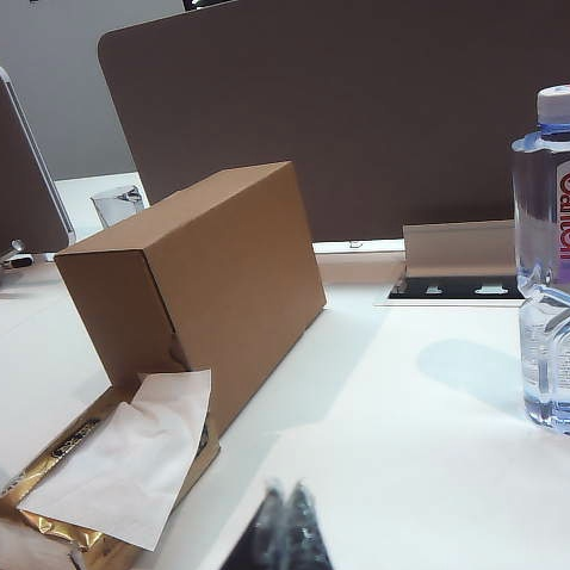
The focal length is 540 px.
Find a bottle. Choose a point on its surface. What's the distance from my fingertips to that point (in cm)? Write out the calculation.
Where the fingertips would meet: pixel (290, 495), depth: about 9.6 cm
Bottle: pixel (568, 163), depth: about 30.2 cm
Forward = object depth - fingertip depth = 30.2 - 9.6 = 20.6 cm
Right of the fingertips: about 13.5 cm
Down from the fingertips: about -10.4 cm
Straight-line distance = sqrt(forward^2 + right^2 + down^2) = sqrt(20.6^2 + 13.5^2 + (-10.4)^2) = 26.7 cm
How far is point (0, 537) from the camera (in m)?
0.344
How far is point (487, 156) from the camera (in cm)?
63.7
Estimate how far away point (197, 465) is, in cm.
40.9
